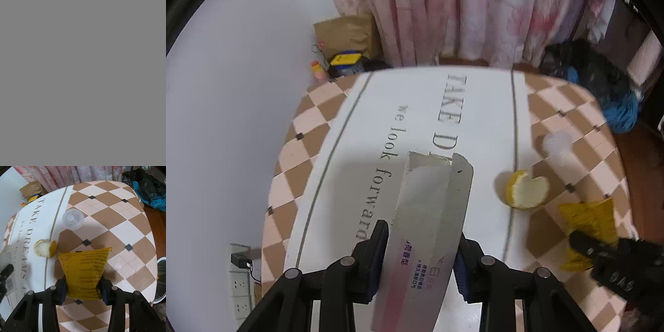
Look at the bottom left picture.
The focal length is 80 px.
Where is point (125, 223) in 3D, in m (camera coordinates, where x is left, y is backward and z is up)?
(-0.088, -0.139, 0.054)

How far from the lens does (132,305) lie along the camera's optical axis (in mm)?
48

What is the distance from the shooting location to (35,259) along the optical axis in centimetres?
16.8

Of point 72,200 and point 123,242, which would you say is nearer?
point 123,242

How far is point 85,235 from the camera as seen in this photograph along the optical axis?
0.498 ft

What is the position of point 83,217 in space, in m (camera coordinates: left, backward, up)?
(-0.001, -0.160, 0.067)

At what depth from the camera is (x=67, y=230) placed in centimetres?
16.2

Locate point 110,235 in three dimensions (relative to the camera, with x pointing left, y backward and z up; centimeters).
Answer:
(-5.2, -14.2, 2.6)

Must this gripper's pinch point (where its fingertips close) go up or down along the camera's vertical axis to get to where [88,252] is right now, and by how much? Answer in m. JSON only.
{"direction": "up", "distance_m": 0.038}

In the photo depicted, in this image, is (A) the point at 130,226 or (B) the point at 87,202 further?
(B) the point at 87,202

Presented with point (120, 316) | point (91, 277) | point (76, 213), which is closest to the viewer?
point (120, 316)

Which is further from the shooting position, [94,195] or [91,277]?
[94,195]

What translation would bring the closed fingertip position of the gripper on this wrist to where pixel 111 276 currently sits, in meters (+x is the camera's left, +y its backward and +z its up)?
(-0.049, -0.002, -0.006)

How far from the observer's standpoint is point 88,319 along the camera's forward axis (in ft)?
0.396

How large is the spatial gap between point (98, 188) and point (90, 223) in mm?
121

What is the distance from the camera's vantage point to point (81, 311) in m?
0.127

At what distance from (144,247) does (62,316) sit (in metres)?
0.236

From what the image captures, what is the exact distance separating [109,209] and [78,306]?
8.52 inches

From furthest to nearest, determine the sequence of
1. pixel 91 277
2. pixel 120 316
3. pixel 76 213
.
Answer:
pixel 76 213
pixel 91 277
pixel 120 316

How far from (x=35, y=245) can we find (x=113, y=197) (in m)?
0.209

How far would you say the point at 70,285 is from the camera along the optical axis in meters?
0.087

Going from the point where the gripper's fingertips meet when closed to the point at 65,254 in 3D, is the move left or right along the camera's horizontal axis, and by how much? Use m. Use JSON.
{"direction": "left", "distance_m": 0.028}

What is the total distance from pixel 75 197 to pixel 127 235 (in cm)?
15.8

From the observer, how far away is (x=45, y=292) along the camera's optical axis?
6.4 cm

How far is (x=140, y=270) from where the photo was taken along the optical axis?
0.388 ft

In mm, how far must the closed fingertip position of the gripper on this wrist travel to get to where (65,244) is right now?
71

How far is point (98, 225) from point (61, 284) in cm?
12.4
